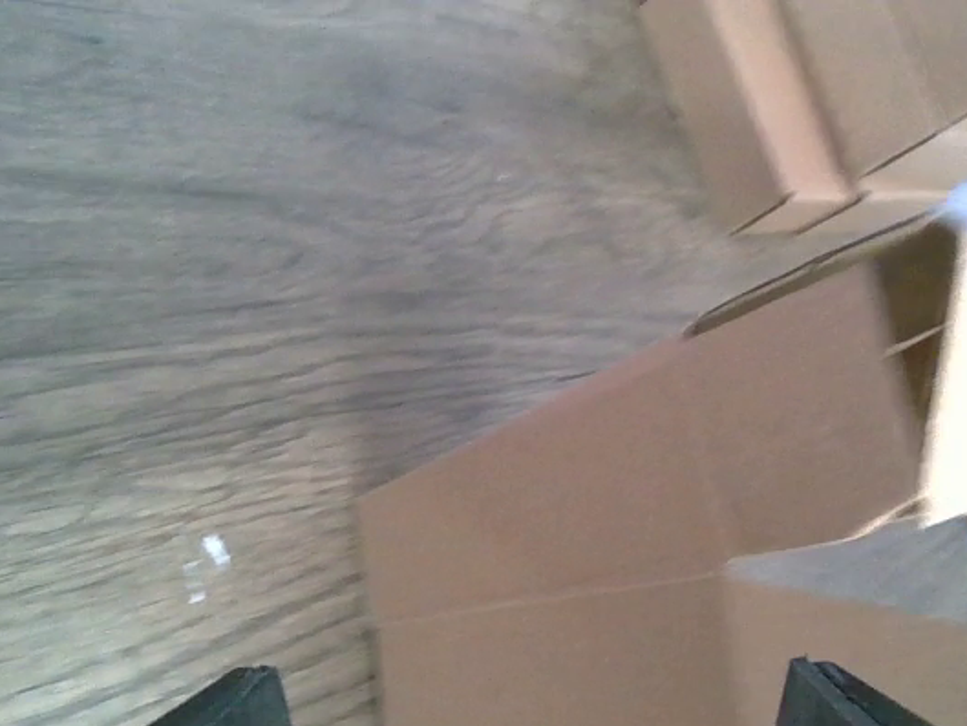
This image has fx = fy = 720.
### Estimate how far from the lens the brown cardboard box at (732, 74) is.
47.9cm

